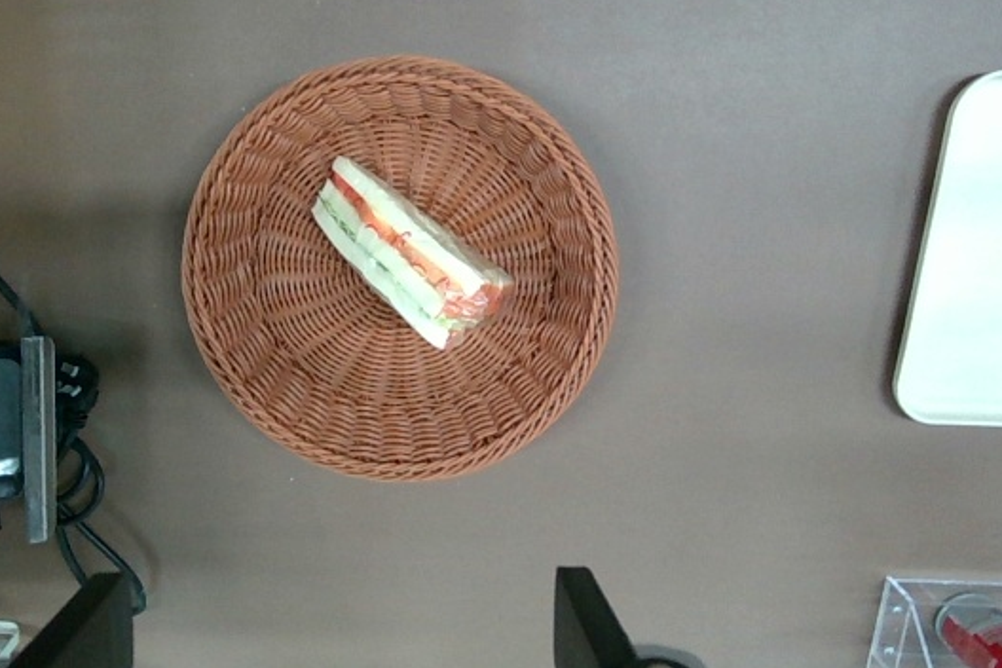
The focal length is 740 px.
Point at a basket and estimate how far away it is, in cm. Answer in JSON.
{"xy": [317, 361], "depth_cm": 55.2}
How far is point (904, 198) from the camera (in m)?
0.540
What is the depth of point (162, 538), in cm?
60.4
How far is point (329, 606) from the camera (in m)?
0.619
